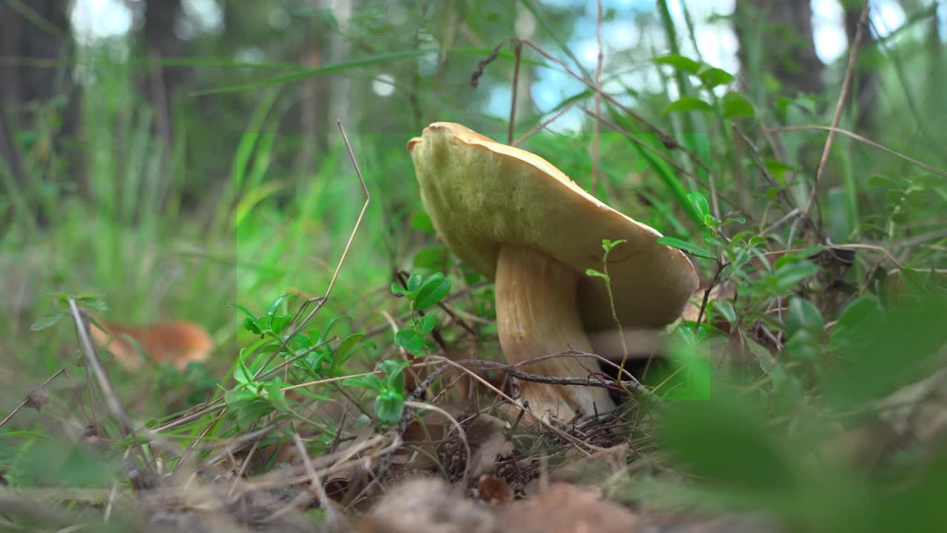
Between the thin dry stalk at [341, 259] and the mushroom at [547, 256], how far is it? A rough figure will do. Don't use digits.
three inches

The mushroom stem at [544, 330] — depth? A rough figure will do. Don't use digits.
ten inches

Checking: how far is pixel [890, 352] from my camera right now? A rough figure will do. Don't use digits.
four inches

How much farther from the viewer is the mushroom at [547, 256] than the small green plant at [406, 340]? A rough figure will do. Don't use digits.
two inches

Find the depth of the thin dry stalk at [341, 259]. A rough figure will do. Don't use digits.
eight inches

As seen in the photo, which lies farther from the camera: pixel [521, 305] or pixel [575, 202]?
pixel [521, 305]

